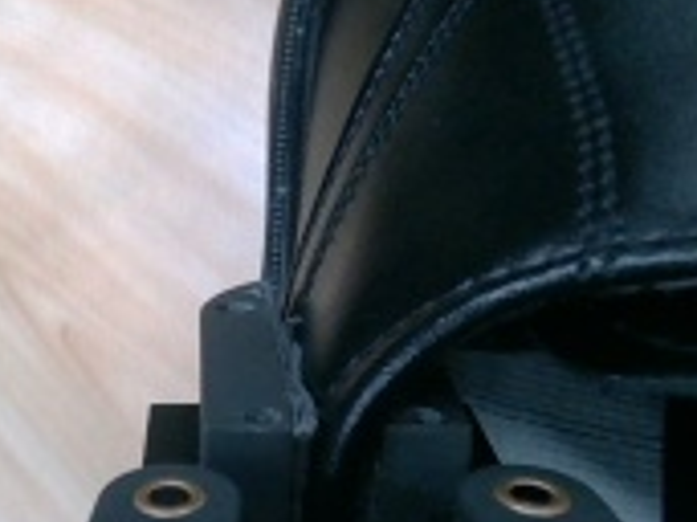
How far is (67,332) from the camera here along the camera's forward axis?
1.078 feet

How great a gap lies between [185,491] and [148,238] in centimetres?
27.0

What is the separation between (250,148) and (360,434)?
265 mm

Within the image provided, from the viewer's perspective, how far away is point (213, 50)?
0.36 meters

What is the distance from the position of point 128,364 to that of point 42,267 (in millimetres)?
61

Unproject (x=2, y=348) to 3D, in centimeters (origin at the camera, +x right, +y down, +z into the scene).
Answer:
(-13.7, 3.4, 33.4)

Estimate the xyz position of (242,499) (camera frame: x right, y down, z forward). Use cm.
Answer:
(-0.9, 2.0, 7.3)

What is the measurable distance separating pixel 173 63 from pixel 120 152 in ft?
0.14

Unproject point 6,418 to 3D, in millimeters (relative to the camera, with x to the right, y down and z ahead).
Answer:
(-131, 60, 321)

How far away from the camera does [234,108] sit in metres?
0.35

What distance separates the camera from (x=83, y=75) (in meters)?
0.38

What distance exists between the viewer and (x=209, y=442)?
0.08 metres

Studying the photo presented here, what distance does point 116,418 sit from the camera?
310 mm

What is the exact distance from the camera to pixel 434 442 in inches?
3.23

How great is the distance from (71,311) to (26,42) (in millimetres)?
139

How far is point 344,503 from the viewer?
0.271 feet

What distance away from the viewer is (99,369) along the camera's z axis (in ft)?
1.05

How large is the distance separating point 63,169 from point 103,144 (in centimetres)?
2.0
